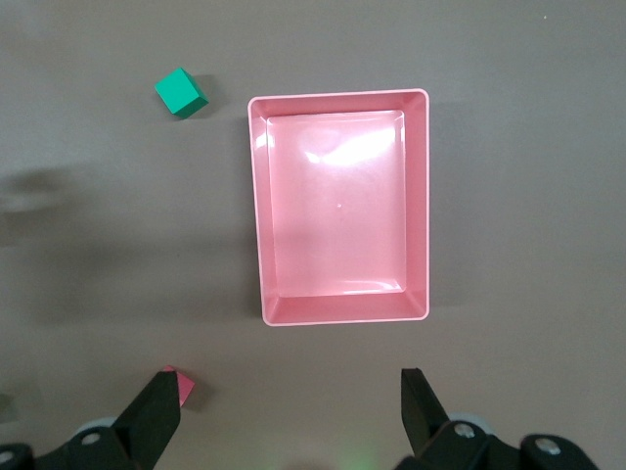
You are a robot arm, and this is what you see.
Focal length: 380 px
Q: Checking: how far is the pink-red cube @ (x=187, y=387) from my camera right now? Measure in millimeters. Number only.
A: 666
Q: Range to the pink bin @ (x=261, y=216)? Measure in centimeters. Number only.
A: 55.3
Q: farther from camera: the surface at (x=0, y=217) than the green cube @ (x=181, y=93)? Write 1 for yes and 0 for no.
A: 1
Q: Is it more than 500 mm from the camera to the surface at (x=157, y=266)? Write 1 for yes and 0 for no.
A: 1
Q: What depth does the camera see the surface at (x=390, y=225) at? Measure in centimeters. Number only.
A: 62.8
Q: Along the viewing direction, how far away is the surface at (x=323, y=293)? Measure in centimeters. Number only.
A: 65.0
